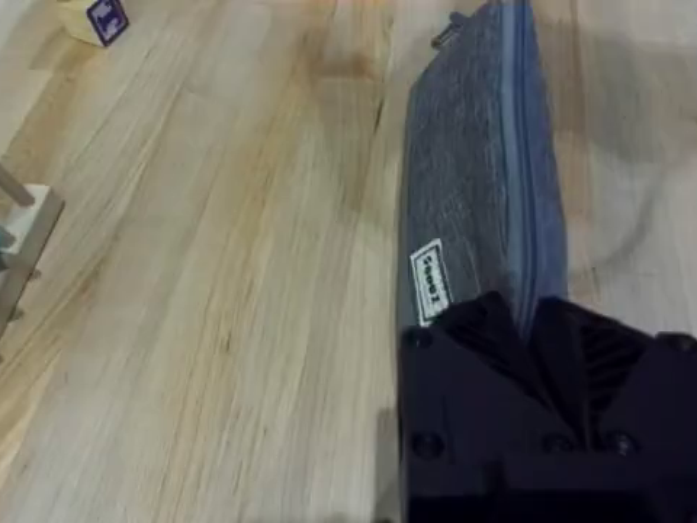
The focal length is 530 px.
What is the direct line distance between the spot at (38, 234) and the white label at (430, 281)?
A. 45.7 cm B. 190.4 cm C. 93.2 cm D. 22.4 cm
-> D.
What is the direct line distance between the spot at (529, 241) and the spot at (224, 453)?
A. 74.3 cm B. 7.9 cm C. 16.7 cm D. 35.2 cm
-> C.
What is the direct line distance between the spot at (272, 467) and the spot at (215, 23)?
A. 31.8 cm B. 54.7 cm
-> A.
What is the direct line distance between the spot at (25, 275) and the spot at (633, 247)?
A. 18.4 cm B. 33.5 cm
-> B.
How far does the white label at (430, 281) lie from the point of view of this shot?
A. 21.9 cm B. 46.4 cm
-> A.
